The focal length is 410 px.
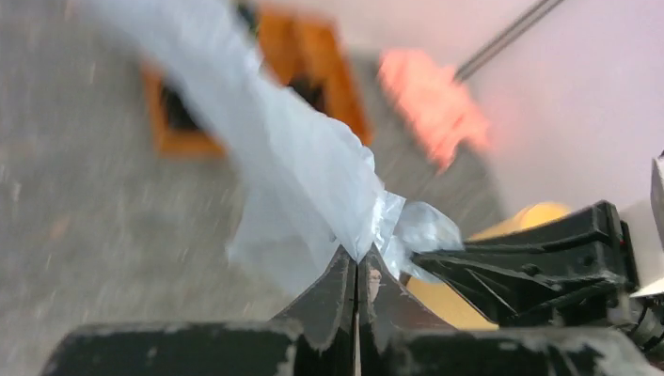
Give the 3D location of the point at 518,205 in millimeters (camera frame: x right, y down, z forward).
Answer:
(438, 41, 921)

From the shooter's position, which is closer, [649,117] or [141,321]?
[141,321]

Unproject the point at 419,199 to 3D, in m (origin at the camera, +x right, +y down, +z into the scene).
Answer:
(0.170, 0.023, 0.772)

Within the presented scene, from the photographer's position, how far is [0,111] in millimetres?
482

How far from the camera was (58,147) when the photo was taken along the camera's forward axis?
0.496m

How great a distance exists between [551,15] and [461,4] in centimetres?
21.3

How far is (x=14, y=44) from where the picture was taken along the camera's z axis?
1.704ft

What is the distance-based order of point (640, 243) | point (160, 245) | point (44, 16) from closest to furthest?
point (640, 243) < point (160, 245) < point (44, 16)

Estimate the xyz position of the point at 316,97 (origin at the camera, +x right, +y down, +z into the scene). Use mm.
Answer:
(-24, -145, 660)

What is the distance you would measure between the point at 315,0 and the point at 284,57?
145 mm

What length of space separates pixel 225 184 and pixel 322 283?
50.5 cm

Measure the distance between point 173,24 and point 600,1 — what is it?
2.977 ft

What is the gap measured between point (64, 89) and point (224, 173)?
21.3 centimetres

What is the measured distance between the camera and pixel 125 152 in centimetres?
53.1

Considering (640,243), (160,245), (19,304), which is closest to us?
(640,243)

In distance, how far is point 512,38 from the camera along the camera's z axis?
934mm

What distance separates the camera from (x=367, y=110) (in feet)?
2.614

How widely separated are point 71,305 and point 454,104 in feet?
2.519

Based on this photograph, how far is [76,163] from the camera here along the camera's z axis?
1.635 feet

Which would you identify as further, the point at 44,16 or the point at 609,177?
the point at 609,177

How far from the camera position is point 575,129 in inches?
32.17

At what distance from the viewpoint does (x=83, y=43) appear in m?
0.562

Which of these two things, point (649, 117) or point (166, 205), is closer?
point (166, 205)
